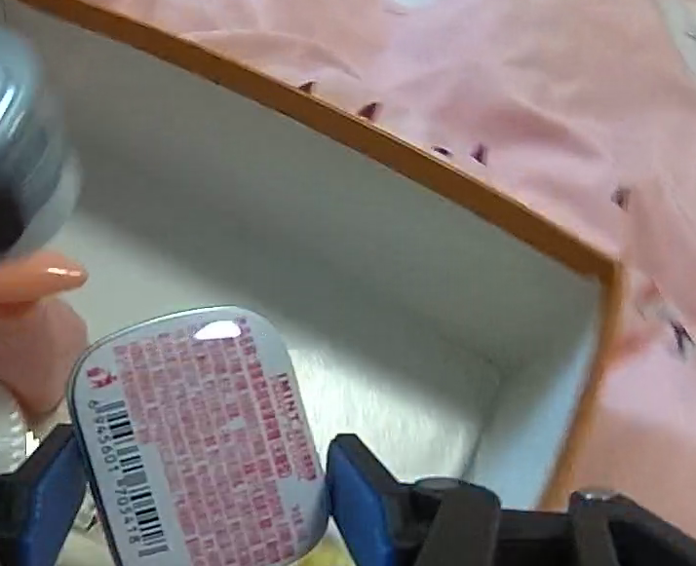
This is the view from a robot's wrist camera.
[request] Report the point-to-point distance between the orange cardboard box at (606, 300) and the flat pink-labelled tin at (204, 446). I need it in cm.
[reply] 19 cm
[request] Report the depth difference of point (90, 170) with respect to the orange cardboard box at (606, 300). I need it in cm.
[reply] 10 cm
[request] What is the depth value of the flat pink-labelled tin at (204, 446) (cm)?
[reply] 13 cm
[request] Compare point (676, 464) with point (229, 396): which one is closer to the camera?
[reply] Point (229, 396)
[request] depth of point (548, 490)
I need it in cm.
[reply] 23 cm
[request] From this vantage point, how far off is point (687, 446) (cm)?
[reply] 30 cm
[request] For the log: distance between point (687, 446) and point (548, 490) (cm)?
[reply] 11 cm
